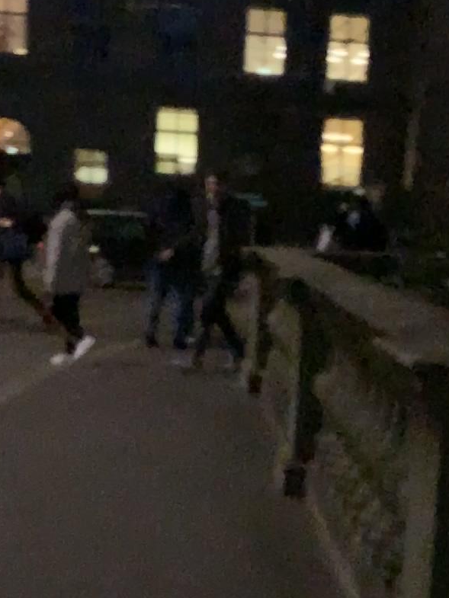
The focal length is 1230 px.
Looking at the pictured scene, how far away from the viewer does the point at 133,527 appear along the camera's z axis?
16.1ft

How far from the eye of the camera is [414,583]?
3.15m

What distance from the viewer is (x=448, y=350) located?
8.77 ft

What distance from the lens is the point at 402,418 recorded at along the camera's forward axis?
3.80m
